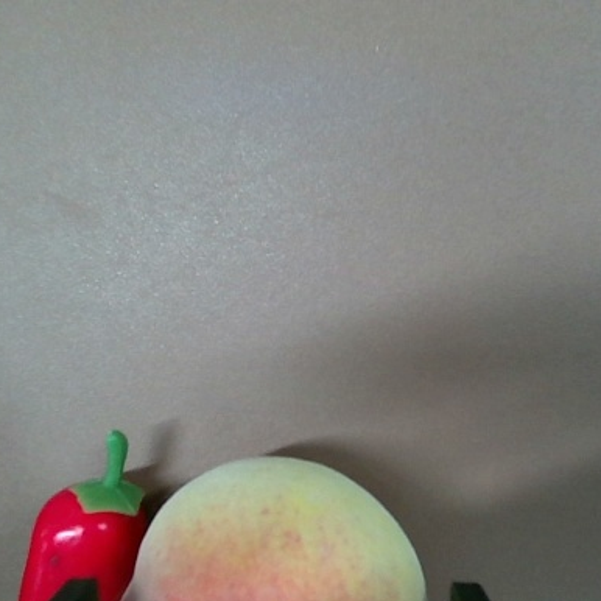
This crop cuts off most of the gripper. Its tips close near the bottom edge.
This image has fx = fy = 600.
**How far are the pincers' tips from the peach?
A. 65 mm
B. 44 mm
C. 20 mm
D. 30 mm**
B. 44 mm

